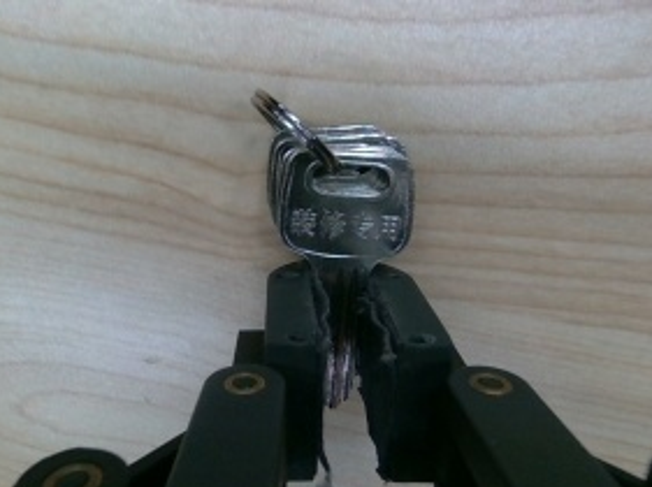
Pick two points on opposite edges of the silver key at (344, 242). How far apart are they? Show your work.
Physical size: about 1.9 cm
Opposite edges: (294, 250), (409, 233)
Size in pixels = sqrt((409 - 294)^2 + (250 - 233)^2) = 116 px
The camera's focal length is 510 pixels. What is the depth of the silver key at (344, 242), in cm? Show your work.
Distance from the camera = focal length * physical size / size in pixels = 510 * 1.9 / 116 = 8.4 cm
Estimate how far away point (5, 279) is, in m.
0.108
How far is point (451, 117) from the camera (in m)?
0.094
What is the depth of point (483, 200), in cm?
9.9
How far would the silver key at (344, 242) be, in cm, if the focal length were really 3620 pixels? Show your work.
Distance from the camera = focal length * physical size / size in pixels = 3620 * 1.9 / 116 = 59.3 cm
